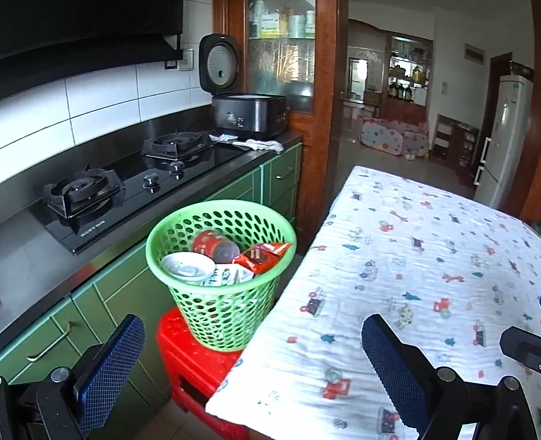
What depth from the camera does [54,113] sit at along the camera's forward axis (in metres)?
0.654

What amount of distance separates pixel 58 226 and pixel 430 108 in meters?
4.846

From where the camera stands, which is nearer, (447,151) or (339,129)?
(339,129)

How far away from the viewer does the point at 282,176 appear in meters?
1.160

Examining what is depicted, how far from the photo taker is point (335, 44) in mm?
1012

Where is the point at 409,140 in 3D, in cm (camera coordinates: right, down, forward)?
(213.9, -124.8, 366.9)

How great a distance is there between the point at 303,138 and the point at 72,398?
1.361 m

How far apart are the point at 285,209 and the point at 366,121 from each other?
3.312m

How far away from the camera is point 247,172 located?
3.026 ft

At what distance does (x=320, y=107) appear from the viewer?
47.33 inches

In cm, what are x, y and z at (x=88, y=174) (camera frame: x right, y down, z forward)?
(-54.5, -14.9, 68.3)

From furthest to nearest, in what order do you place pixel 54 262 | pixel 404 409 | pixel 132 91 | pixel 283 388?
pixel 132 91 → pixel 54 262 → pixel 283 388 → pixel 404 409

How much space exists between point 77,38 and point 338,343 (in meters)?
1.066

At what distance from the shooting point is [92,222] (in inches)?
21.65

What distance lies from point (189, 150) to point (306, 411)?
897 millimetres

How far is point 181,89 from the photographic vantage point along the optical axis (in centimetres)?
116.6

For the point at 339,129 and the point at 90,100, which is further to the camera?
the point at 339,129

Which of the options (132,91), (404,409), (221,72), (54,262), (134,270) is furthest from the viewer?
(221,72)

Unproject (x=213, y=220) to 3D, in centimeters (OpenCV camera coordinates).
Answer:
(-12.4, 0.1, 58.9)

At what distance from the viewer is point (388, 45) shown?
3892 millimetres

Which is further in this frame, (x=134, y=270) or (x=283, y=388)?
(x=134, y=270)

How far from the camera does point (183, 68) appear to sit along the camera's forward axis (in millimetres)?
1111

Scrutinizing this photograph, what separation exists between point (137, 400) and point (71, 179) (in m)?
0.735
